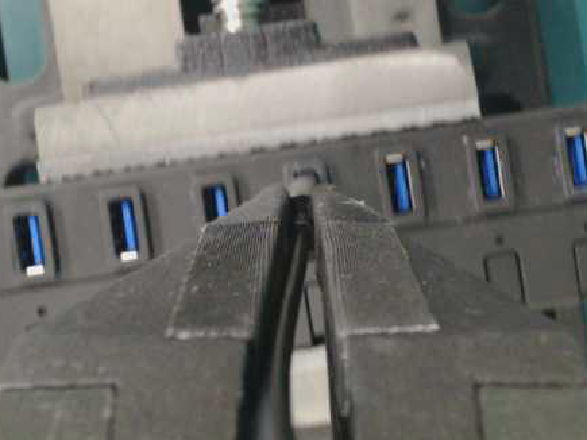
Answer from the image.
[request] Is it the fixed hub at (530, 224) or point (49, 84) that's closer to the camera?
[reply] The fixed hub at (530, 224).
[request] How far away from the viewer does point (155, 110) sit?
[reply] 7.8 inches.
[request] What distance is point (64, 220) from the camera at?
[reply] 7.8 inches.
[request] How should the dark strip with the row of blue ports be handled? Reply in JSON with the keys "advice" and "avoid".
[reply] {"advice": "Line any connector up straight with a port and push it in gently", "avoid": "Forcing a connector in at an angle or scraping the inside of the ports"}
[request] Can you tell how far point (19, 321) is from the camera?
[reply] 7.8 inches.
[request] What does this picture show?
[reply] A close-up view past two dark gripper fingers towards a dark strip with a row of blue USB-style ports, with a light metal piece clamped behind it.
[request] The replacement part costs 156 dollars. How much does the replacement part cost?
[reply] 156 dollars
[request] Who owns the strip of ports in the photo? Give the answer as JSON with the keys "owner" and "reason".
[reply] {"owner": null, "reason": "The photo can't tell who owns it"}
